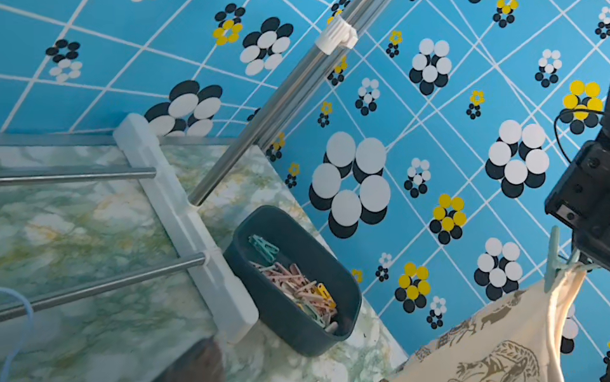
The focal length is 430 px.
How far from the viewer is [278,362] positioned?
2.376ft

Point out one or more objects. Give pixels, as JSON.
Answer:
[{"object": "mint clothespin", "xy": [553, 259]}]

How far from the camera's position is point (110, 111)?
2.680 ft

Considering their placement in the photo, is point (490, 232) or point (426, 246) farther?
point (426, 246)

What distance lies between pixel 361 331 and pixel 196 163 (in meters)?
0.446

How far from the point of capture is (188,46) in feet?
2.586

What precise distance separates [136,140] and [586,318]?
855mm

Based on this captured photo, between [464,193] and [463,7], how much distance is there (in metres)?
0.377

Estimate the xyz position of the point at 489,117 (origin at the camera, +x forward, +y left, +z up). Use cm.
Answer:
(82.0, -38.5, 14.0)

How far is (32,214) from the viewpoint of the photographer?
649 millimetres

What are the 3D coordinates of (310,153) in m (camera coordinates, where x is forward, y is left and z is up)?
(1.089, -0.024, 0.091)

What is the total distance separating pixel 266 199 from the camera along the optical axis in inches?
38.51

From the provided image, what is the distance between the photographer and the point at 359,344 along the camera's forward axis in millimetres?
857

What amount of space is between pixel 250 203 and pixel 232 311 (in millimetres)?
285

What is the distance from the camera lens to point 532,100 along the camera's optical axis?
76.4cm

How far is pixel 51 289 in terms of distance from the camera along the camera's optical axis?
604 mm

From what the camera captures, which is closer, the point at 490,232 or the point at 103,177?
the point at 103,177

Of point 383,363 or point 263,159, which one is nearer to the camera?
point 383,363
